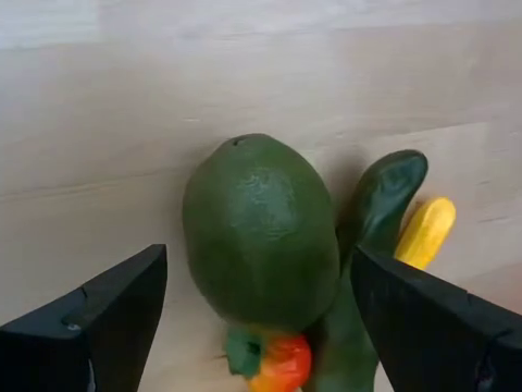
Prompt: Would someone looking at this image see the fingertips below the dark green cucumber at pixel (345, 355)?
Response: no

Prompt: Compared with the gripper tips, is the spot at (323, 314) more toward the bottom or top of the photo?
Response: bottom

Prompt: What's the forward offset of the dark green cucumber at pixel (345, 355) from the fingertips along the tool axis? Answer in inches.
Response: 1.2 inches

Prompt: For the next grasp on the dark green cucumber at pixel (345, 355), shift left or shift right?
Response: right

